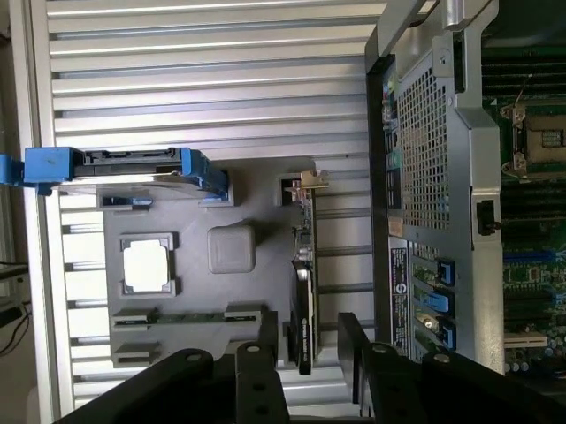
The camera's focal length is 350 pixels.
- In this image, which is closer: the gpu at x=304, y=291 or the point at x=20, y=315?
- the gpu at x=304, y=291
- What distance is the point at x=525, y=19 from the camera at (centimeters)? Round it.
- 30 cm
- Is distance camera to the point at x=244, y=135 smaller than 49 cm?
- yes
